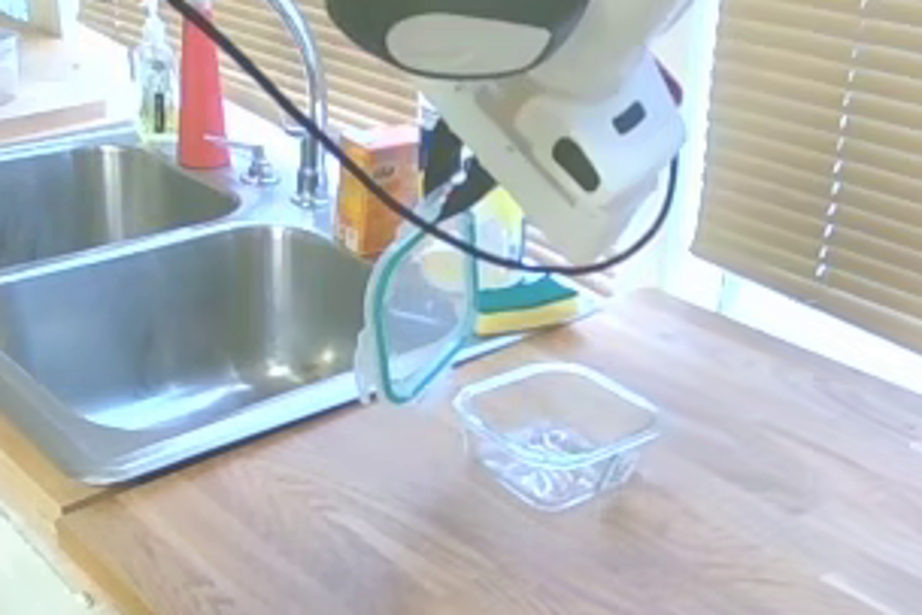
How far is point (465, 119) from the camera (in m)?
0.673
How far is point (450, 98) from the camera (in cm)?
67.1
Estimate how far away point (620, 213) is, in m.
0.624
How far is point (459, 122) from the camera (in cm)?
67.9
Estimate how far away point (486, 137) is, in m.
0.668
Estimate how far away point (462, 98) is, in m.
0.663
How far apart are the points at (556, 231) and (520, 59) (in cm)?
16.8
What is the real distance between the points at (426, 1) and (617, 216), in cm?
19.1
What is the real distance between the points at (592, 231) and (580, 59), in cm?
11.1
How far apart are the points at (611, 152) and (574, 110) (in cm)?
2.8
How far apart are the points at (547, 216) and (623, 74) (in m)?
0.115
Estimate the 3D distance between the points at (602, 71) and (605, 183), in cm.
5.7
